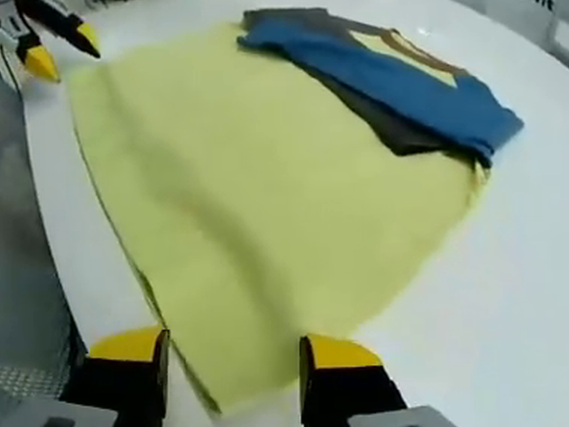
What is the distance between the camera and the surface at [250, 312], in mm? Reply in plain English. It's about 140 millimetres away.
does the surface at [101, 114] sit closer to the lens than the surface at [42, 256] does No
Seen from the camera, which is farther off, the surface at [334, 310] or the surface at [119, 352]? Reply in plain English. The surface at [334, 310].
In the actual world, the surface at [101, 114] is how far from the surface at [354, 149], in mm? Reply in plain English. About 208 millimetres apart.
From this vantage point, how far off is the surface at [354, 149], in mm? Reply in plain English. 219 millimetres.
Give the depth of the surface at [363, 137] relative to the camera. Use mm. Reply in plain English. 229 millimetres, roughly.
Let me check the distance from the surface at [119, 352] to the surface at [363, 137]. Use mm. Reply in plain English. I get 209 millimetres.
